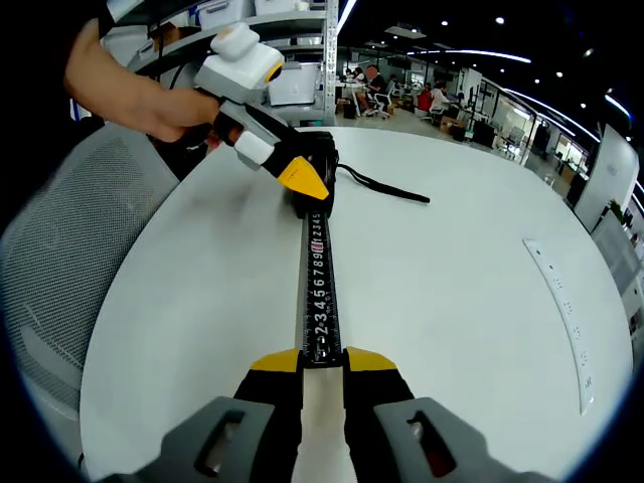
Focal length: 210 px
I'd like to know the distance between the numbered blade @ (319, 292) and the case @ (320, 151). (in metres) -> 0.138
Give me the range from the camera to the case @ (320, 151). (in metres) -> 0.198
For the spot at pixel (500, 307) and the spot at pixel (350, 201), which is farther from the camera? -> spot at pixel (350, 201)
